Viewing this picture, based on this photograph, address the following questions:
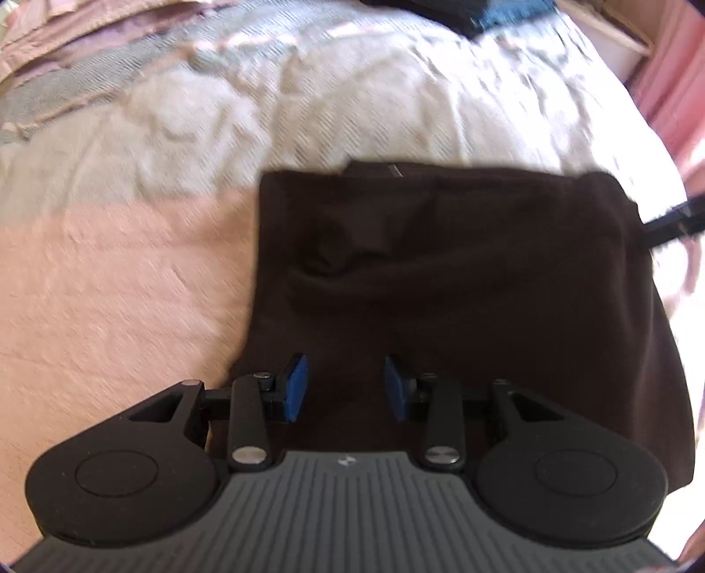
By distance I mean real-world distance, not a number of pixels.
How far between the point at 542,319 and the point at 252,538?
172mm

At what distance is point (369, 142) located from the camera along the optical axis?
0.815 feet

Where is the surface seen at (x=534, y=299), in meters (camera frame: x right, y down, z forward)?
(0.102, 0.005, 0.160)

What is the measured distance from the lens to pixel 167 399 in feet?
0.264

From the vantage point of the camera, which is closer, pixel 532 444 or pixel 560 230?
pixel 532 444

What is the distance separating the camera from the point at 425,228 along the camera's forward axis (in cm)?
17.9

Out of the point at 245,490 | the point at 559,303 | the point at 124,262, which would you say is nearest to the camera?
the point at 245,490

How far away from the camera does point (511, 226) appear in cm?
17.0

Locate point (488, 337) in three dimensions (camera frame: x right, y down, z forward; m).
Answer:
(0.075, 0.025, 0.163)

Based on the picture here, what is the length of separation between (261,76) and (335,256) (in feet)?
0.839

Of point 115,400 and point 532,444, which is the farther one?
point 115,400

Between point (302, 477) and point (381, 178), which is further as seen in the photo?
point (381, 178)

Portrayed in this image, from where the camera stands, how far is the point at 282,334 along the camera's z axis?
183 mm

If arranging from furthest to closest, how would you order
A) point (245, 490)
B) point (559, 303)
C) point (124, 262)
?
point (124, 262) → point (559, 303) → point (245, 490)

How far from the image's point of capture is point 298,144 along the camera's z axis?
0.829ft

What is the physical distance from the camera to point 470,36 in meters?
0.312

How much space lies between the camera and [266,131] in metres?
0.262

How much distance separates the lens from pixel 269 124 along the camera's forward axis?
0.871 feet

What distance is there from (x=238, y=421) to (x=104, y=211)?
288 millimetres

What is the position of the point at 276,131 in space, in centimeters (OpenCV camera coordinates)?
(-6.5, -14.3, 26.1)

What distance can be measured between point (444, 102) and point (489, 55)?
0.462ft

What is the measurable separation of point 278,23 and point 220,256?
0.349 m

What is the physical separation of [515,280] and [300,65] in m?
0.307
